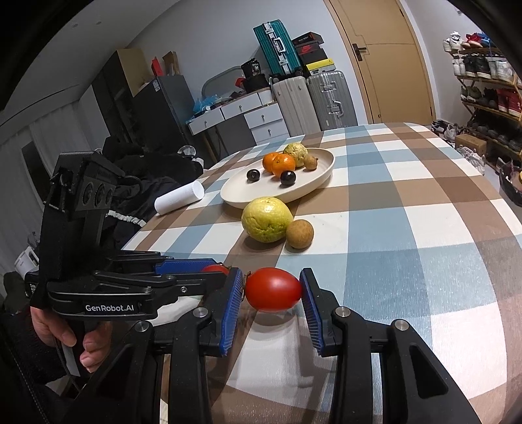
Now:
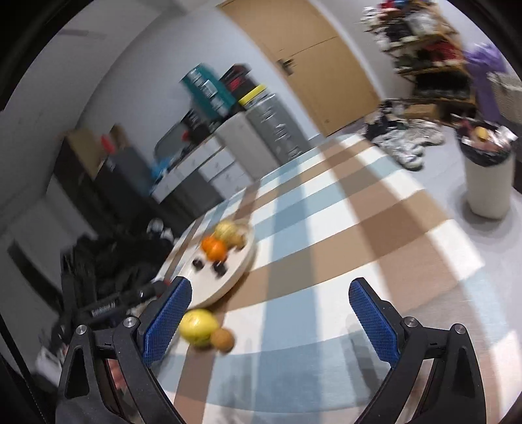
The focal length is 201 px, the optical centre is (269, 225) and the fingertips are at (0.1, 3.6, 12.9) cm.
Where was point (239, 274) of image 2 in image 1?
[313, 187]
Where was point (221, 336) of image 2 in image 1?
[302, 226]
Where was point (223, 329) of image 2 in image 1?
[307, 220]
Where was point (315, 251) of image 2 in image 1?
[397, 185]
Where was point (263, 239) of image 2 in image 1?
[336, 169]
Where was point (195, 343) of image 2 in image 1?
[265, 232]
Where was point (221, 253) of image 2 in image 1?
[290, 166]
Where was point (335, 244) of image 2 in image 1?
[416, 185]
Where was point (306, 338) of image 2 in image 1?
[401, 243]
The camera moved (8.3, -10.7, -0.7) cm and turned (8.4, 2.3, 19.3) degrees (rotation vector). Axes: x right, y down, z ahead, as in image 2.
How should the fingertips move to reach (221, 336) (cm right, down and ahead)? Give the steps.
Same point in image 1: (302, 226)
Lens distortion: too large to triangulate
Depth ≈ 19.9 cm
Right of the camera ≈ -5.6 cm
Down from the camera ≈ 12.7 cm
From the fingertips = (right, down, depth) − fingertips = (-5.6, 12.7, 19.9) − (0.1, 3.6, 12.9) = (-5.7, 9.1, 7.0) cm
Between the fingers? no
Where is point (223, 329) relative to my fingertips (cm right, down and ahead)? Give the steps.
Same point in image 1: (307, 220)
Lens distortion: too large to triangulate
Depth ≈ 20.4 cm
Right of the camera ≈ -5.3 cm
Down from the camera ≈ 12.0 cm
From the fingertips = (right, down, depth) − fingertips = (-5.3, 12.0, 20.4) − (0.1, 3.6, 12.9) = (-5.4, 8.4, 7.5) cm
Between the fingers? no
